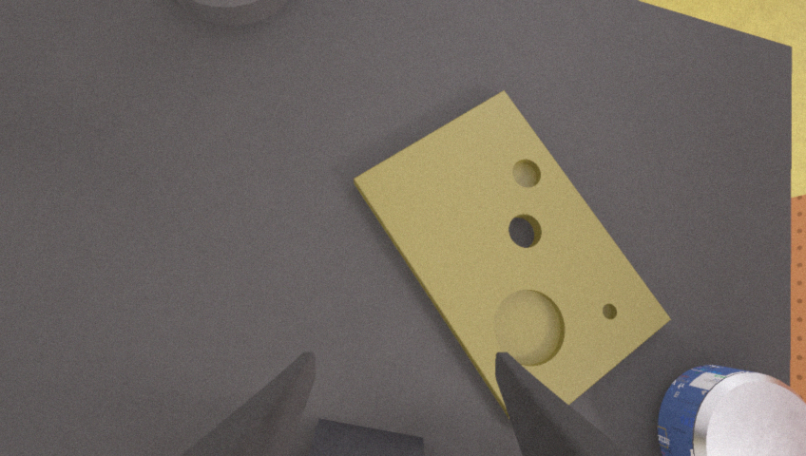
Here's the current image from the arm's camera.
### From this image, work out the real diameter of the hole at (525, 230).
About 2.3 centimetres

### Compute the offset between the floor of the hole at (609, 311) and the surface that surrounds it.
About 0.6 centimetres

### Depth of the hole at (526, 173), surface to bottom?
About 0.7 centimetres

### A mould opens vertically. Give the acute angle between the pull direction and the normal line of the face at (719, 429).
About 0°

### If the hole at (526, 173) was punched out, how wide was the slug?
About 2.0 centimetres

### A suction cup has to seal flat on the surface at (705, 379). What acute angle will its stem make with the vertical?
About 90°

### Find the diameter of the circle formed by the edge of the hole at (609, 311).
About 1.0 centimetres

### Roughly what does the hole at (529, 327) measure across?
About 4.6 centimetres

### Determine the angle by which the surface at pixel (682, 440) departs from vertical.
About 0°

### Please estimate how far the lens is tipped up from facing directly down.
About 13°

